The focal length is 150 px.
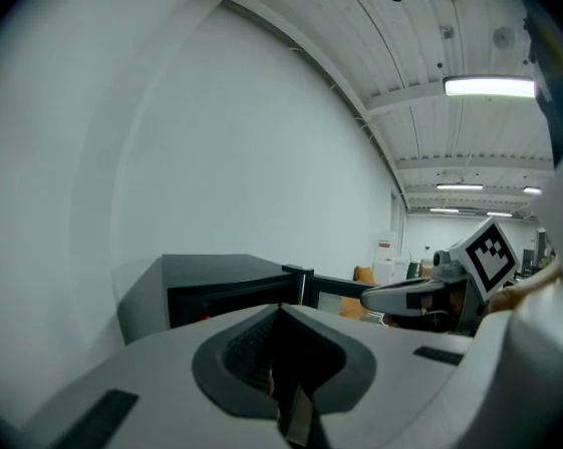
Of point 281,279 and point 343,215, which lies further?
point 343,215

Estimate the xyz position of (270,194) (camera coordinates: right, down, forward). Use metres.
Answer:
(-0.059, -0.161, 0.808)

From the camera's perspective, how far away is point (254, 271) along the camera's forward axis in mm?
413

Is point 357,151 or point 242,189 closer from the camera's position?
point 242,189

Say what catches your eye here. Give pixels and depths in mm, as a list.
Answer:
- fridge (224, 288): 289 mm

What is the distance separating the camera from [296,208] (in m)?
0.95

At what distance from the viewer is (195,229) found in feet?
1.82

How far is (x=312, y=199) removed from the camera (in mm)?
1057

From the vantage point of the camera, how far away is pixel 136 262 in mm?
402

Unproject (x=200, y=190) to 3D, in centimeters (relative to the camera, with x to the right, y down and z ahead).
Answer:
(-32.9, -14.0, 56.5)

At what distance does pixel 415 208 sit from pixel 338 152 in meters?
5.61

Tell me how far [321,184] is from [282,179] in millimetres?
408

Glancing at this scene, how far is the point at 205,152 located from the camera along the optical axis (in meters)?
0.57

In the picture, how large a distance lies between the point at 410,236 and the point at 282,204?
607.6cm

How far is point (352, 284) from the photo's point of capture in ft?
1.21

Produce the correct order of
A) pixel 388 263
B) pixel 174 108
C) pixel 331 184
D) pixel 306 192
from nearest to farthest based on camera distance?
pixel 174 108, pixel 306 192, pixel 331 184, pixel 388 263

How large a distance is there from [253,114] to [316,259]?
1030mm

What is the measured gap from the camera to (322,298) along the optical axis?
0.42 m
